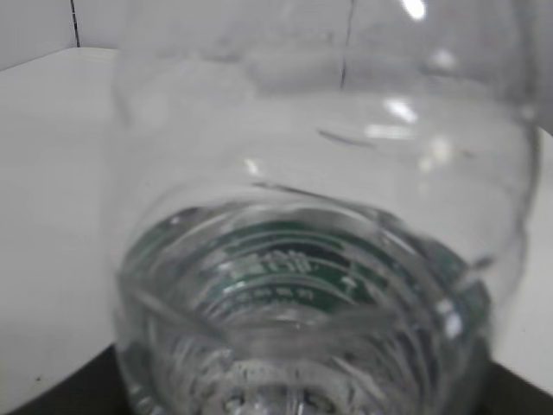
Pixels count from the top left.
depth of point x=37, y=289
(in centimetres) Approx. 20.5 centimetres.
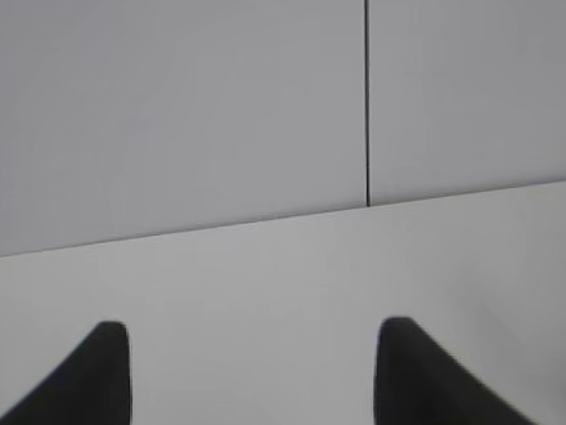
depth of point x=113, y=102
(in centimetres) Approx. 53.0 centimetres.
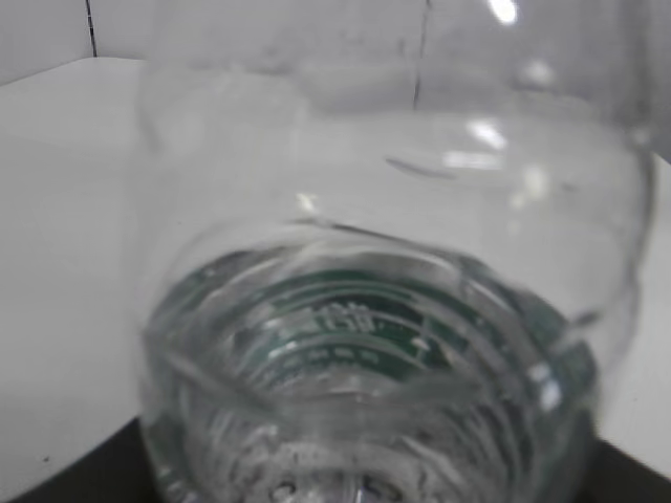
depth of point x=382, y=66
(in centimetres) Approx. 61.2 centimetres.
